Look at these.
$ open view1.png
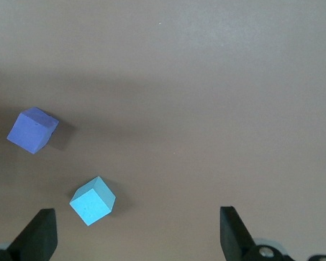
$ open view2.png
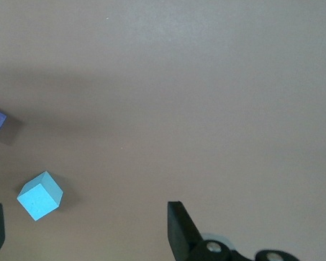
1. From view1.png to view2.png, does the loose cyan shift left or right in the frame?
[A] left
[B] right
[A]
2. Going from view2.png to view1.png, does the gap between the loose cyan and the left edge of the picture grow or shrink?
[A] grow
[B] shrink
[A]
